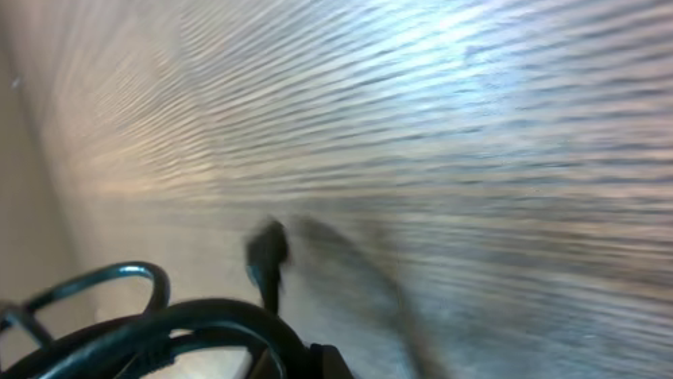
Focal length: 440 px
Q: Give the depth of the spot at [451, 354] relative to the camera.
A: 11.8 cm
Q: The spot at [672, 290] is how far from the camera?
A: 7.7 cm
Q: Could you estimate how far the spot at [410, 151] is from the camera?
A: 11.0 cm
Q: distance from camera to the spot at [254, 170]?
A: 16.9 cm
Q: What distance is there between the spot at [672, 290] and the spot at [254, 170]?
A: 13.1 cm
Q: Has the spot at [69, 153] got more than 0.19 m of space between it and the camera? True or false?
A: True
